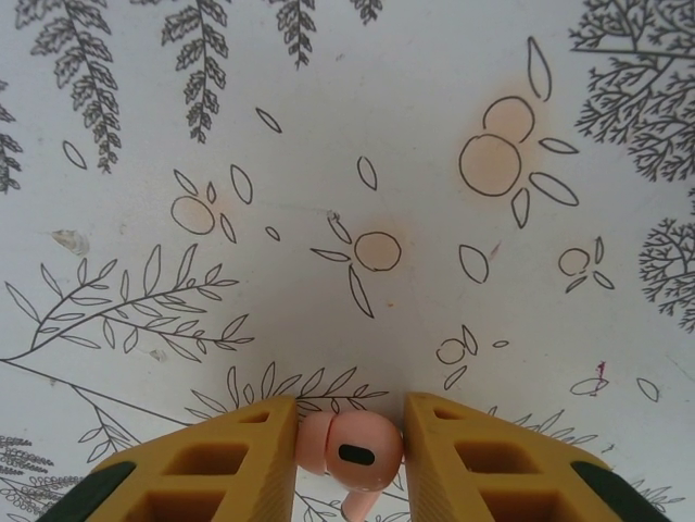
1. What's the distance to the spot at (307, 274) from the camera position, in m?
I'd say 0.081 meters.
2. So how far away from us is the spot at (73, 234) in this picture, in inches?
The spot at (73, 234) sits about 3.1 inches away.
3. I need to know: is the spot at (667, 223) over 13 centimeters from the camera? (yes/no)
no
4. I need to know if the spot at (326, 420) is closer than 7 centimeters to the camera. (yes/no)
no
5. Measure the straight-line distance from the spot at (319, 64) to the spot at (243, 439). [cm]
Estimated: 6.2 centimeters.
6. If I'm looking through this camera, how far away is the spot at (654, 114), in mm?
The camera is 67 millimeters from the spot at (654, 114).
